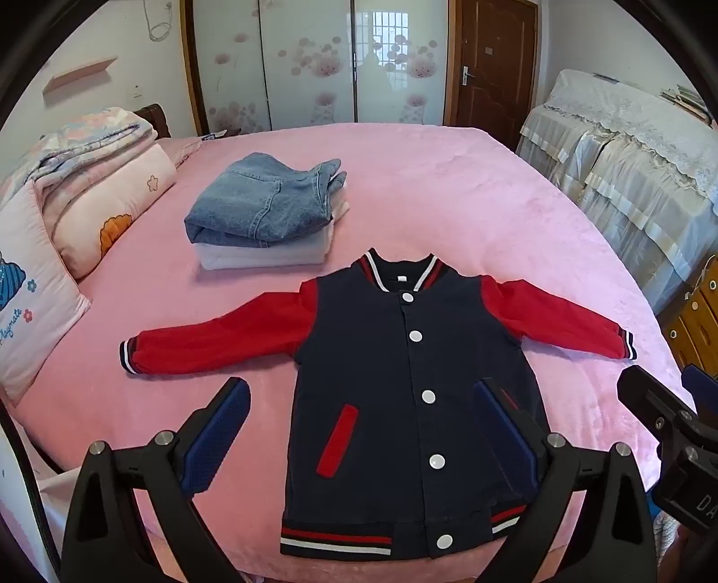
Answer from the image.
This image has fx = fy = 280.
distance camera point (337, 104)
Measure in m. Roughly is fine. 1.74 m
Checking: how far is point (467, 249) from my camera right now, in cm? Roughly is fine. 49 cm
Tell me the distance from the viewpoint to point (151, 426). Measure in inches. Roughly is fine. 11 in
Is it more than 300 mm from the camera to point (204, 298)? yes
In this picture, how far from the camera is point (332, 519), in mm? 204 mm
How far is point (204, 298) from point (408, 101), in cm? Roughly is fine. 211 cm
